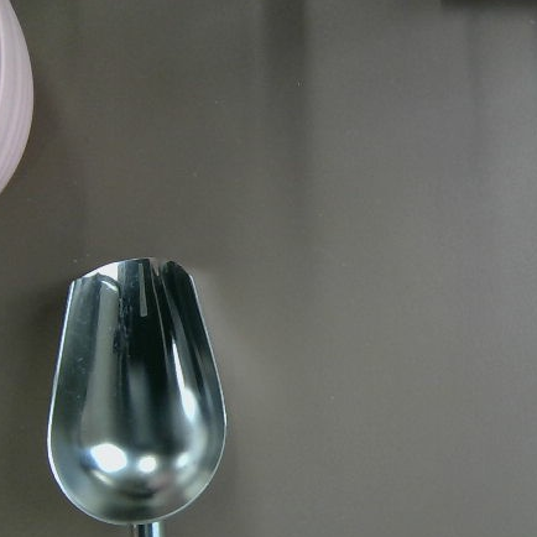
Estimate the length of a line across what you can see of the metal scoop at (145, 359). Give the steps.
Physical span ≈ 15.2 cm
Opposite edges: (125, 524), (158, 261)
Span in the image = √((158 − 125)² + (524 − 261)²) = 265 px
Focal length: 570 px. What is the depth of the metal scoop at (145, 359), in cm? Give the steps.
Depth = focal length × physical span / span in the image = 570 × 15.2 / 265 = 32.7 cm
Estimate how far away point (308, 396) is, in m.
0.367
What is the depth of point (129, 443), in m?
0.333
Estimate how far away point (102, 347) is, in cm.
33.8
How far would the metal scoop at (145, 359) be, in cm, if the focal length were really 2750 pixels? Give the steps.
Depth = focal length × physical span / span in the image = 2750 × 15.2 / 265 = 157.7 cm
